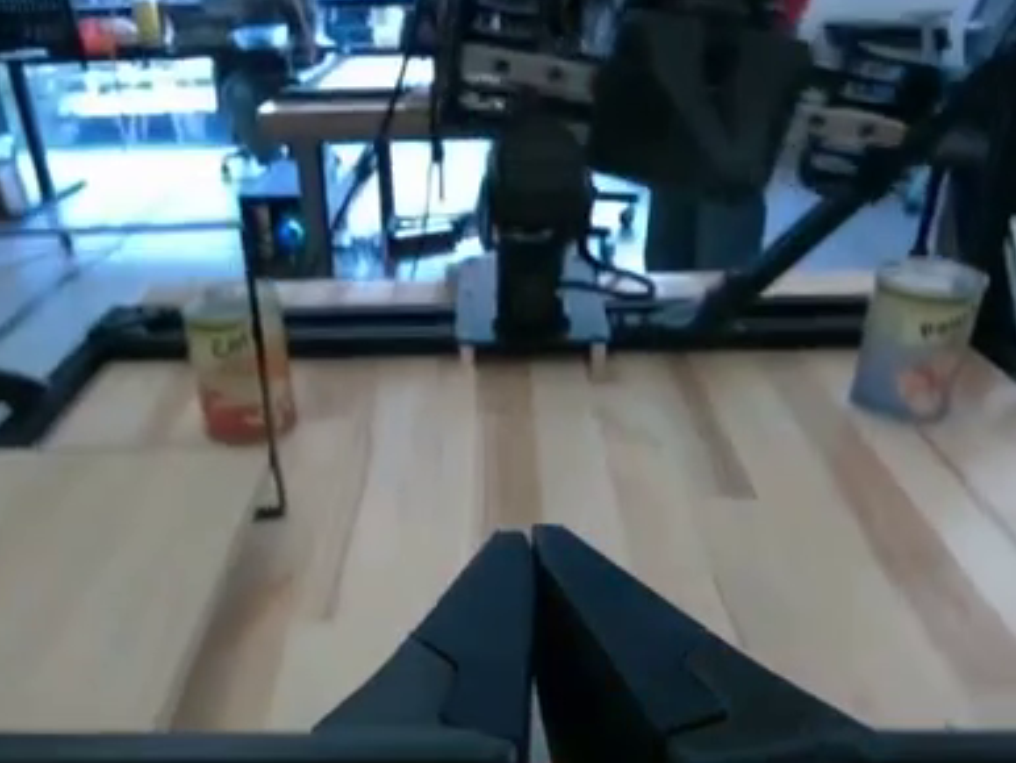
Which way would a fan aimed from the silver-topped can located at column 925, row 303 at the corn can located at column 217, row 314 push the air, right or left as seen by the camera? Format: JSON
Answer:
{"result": "left"}
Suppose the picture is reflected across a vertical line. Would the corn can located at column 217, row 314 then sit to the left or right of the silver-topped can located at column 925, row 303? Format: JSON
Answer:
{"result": "right"}
